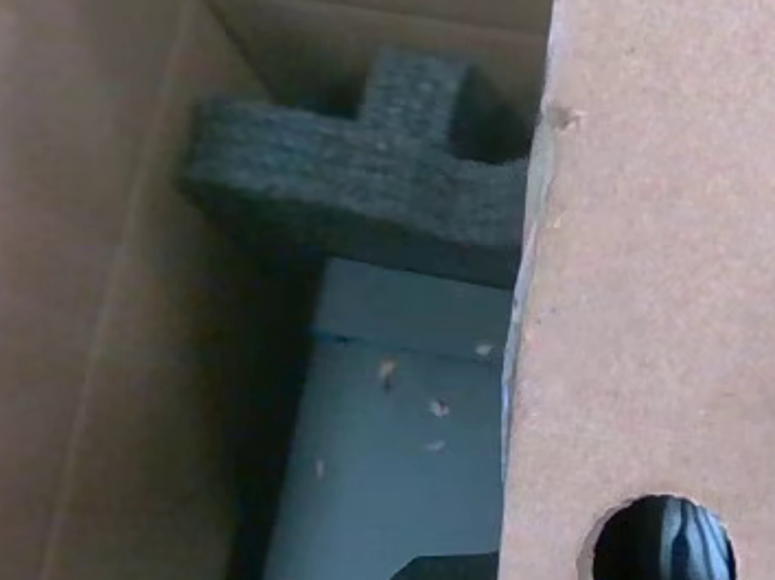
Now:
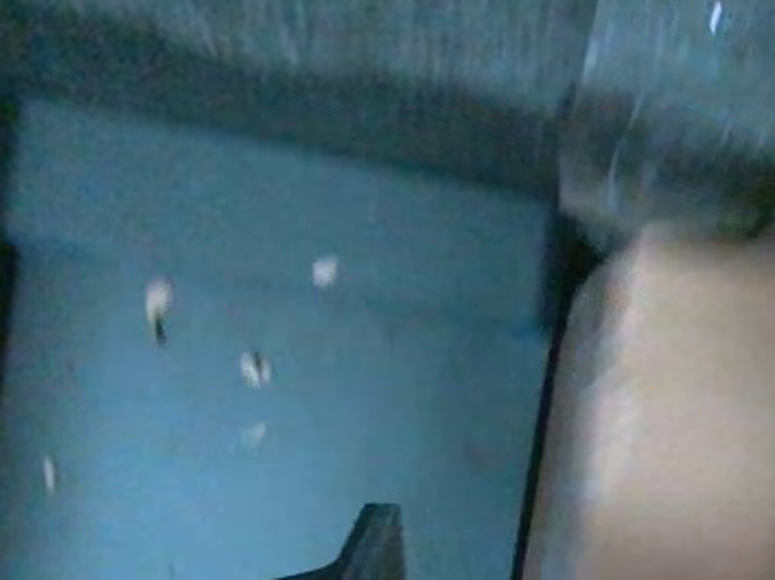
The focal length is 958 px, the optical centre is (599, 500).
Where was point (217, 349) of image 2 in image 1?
[419, 396]
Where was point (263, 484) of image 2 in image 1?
[440, 477]
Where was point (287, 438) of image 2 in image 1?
[456, 450]
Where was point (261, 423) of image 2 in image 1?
[441, 441]
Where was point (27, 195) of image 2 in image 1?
[324, 310]
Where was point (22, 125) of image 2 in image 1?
[326, 272]
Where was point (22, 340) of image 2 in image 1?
[311, 390]
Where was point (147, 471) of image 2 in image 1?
[374, 468]
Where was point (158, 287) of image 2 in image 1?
[388, 360]
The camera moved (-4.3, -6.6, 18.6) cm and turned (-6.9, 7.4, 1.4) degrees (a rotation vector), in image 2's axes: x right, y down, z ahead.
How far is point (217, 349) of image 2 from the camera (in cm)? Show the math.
In image 1: (419, 396)
Lens distortion: small
With the camera's turn undone = (419, 396) rotated by (6.9, -7.4, -1.4) degrees = (277, 278)
Shift in y = 278 - 349 = -71 px
Pixels from centre = 278 - 500 = -222 px
Depth = (focal length * move down - pixels from centre * move ahead) / shift = (958 * (-6.6) - (-222) * 18.6) / (-71) = (-6322.8 - (-4129.2)) / (-71) = -2193.6 / (-71) = 30.9 cm
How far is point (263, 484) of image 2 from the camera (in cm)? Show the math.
In image 1: (440, 477)
Lens distortion: small
With the camera's turn undone = (440, 477) rotated by (6.9, -7.4, -1.4) degrees = (305, 364)
Shift in y = 364 - 484 = -120 px
Pixels from centre = 364 - 500 = -136 px
Depth = (focal length * move down - pixels from centre * move ahead) / shift = (958 * (-6.6) - (-136) * 18.6) / (-120) = (-6322.8 - (-2529.6)) / (-120) = -3793.2 / (-120) = 31.6 cm
